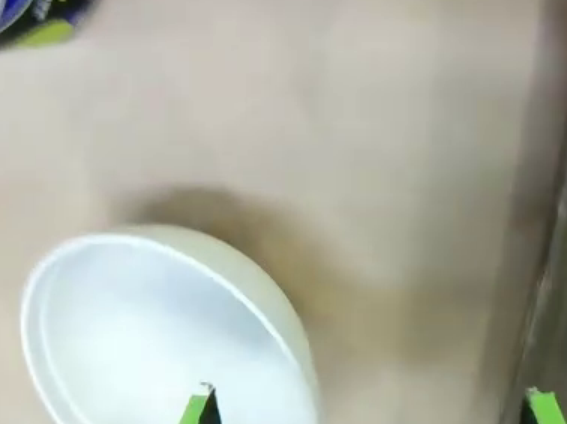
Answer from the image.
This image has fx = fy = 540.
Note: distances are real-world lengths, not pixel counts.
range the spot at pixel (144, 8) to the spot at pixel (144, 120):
4.1 cm
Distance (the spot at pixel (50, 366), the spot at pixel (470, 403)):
16.9 cm
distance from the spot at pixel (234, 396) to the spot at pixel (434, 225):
11.2 cm
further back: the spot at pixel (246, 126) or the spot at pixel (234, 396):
The spot at pixel (234, 396)
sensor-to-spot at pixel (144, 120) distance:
19.5 cm
